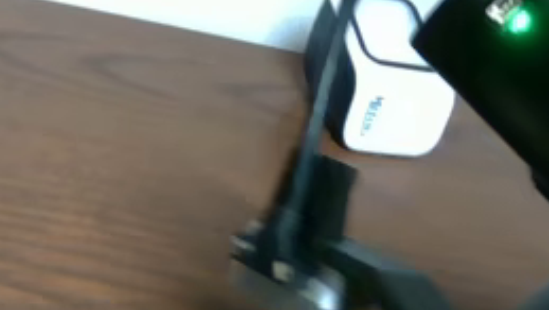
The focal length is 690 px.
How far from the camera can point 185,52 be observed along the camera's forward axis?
57.8 centimetres

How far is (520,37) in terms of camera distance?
0.530 ft

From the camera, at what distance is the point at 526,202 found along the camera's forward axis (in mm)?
560

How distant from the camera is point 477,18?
0.16 meters

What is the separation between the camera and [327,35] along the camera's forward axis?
548mm

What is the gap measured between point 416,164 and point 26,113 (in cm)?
29.6

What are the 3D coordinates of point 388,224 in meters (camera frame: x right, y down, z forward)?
(0.074, 0.046, 0.467)

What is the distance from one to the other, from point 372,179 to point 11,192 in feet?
0.84

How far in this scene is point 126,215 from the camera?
1.237 feet

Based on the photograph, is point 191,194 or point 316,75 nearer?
point 191,194

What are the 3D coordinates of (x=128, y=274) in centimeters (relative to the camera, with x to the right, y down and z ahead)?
(-7.4, 6.1, 34.0)

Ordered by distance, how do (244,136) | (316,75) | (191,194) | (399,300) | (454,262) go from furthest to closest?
(316,75) → (244,136) → (454,262) → (191,194) → (399,300)

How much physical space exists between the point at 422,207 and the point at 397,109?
0.07 metres

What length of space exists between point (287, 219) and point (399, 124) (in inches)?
12.67

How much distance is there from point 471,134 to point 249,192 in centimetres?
27.3

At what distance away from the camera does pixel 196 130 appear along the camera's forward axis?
0.48 metres

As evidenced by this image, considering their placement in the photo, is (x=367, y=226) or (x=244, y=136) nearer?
(x=367, y=226)

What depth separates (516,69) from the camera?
0.16 meters

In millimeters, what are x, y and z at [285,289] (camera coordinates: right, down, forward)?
(3, 42, 214)

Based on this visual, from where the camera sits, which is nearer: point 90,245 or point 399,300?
point 399,300

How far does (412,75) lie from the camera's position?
51.5cm

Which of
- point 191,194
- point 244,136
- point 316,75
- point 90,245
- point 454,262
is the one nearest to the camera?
point 90,245

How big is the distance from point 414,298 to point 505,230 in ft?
1.06
